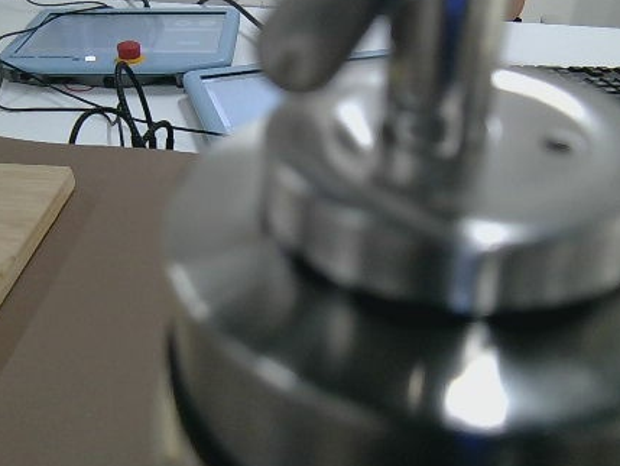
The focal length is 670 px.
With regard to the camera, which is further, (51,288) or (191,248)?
(51,288)

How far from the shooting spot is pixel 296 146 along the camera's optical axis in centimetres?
17.9

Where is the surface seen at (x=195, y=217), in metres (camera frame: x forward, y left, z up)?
(0.188, 0.032, 0.004)

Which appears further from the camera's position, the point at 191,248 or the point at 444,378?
the point at 191,248

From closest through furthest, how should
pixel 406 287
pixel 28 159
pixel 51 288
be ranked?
pixel 406 287
pixel 51 288
pixel 28 159

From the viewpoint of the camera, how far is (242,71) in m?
0.825

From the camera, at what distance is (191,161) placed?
1.616 feet

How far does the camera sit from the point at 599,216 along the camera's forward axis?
0.168 metres

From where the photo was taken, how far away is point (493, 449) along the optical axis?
145 mm

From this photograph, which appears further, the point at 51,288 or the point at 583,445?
the point at 51,288

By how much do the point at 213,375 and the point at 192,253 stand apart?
0.034 metres

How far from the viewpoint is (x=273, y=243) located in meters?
0.178

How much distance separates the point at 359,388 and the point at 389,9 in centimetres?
8.2

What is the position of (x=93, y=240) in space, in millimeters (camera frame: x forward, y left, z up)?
(413, 133, -5)

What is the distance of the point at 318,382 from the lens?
146 millimetres

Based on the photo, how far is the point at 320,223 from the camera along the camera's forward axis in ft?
0.541

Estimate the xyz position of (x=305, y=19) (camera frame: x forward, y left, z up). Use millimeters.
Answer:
(136, 1, 43)

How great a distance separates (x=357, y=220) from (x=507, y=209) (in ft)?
0.127

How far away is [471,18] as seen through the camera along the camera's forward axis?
5.84 inches

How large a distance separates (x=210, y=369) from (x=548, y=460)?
8.0 centimetres

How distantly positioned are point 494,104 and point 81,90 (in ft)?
2.433

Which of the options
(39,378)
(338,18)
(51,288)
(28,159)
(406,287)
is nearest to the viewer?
(338,18)

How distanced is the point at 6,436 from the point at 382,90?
9.16 inches
